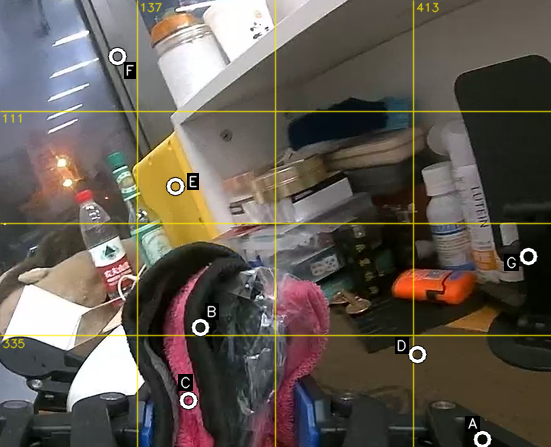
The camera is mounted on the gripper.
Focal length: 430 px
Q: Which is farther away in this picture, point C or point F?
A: point F
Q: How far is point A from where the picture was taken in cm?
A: 7.2 cm
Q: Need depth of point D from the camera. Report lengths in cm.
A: 27.8 cm
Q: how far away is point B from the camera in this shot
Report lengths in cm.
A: 10.4 cm
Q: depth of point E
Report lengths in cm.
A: 55.8 cm
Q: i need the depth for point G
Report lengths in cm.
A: 22.2 cm
